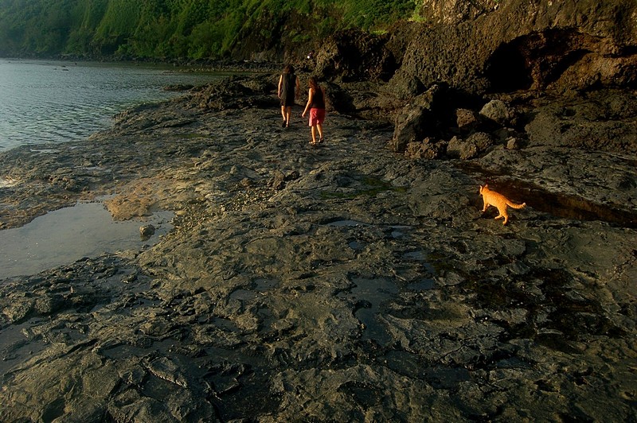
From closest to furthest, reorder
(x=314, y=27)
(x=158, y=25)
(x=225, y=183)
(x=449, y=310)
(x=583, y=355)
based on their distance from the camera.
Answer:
(x=583, y=355), (x=449, y=310), (x=225, y=183), (x=314, y=27), (x=158, y=25)

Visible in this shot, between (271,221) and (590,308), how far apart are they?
4.21 m

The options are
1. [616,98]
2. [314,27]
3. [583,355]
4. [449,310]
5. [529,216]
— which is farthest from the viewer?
[314,27]

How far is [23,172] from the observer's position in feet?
35.9

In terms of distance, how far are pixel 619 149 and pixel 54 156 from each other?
14.2 meters

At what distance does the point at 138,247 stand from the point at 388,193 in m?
4.30

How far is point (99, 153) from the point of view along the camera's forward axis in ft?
40.9

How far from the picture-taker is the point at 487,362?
12.9ft

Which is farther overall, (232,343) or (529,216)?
(529,216)

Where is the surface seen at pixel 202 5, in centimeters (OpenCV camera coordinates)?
(-1884, -3360, 7388)

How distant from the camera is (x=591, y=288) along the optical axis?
505 cm

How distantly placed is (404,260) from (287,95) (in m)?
10.6

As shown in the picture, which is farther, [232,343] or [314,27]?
[314,27]

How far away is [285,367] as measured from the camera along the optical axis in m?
3.92

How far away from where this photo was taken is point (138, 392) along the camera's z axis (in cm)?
363

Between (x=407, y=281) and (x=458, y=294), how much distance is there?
59cm

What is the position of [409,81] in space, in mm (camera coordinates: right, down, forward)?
(3647, -5207, 18172)

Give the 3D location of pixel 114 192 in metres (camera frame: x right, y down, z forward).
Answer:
(-4.24, -0.39, 9.43)

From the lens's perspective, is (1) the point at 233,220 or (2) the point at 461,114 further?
(2) the point at 461,114

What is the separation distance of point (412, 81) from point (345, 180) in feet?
35.0

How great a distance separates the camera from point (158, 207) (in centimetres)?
829

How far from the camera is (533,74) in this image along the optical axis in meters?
16.8

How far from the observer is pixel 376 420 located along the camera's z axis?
3299 millimetres
